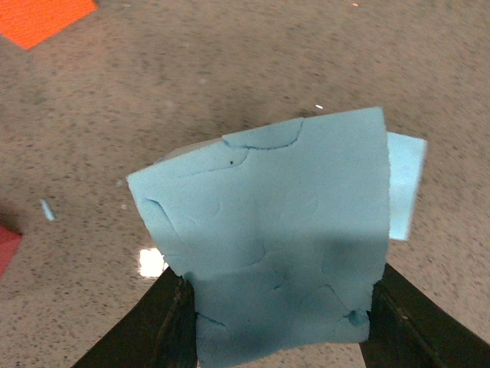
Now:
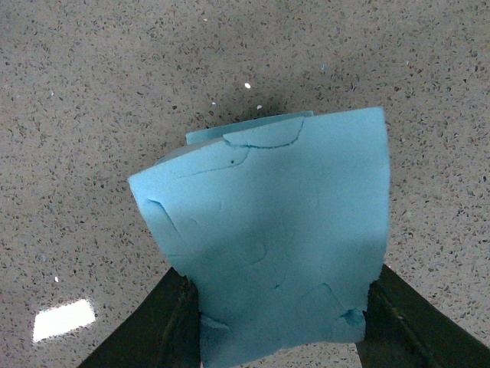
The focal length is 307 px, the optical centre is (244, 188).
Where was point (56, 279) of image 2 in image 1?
[126, 207]
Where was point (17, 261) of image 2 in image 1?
[95, 179]
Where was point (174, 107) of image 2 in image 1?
[286, 97]
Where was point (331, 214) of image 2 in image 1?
moved
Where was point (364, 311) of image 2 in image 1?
on the gripper
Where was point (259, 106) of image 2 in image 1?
hidden
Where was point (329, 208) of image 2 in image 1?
moved
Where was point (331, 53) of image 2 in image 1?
[419, 103]
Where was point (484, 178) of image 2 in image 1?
out of view
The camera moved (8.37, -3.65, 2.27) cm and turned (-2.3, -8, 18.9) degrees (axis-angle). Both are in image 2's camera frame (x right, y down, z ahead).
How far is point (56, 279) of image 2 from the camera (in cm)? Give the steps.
In image 1: (126, 207)
Lens distortion: small
With the camera's turn undone = (126, 207) rotated by (2.3, 8, -18.9) degrees = (182, 223)
Parallax in x = 182 − 56 = 126 px
Pixels from centre = 182 − 244 = -62 px
Depth = (focal length × move right − pixels from centre × move ahead) / parallax = (307 × 8.37 − (-62) × 2.27) / 126 = (2569.59 − (-140.74)) / 126 = 2710.33 / 126 = 21.5 cm
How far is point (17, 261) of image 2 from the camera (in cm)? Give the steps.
In image 1: (95, 179)
Lens distortion: small
With the camera's turn undone = (95, 179) rotated by (2.3, 8, -18.9) degrees = (147, 207)
Parallax in x = 147 − 17 = 130 px
Pixels from centre = 147 − 244 = -97 px
Depth = (focal length × move right − pixels from centre × move ahead) / parallax = (307 × 8.37 − (-97) × 2.27) / 130 = (2569.59 − (-220.19)) / 130 = 2789.78 / 130 = 21.5 cm
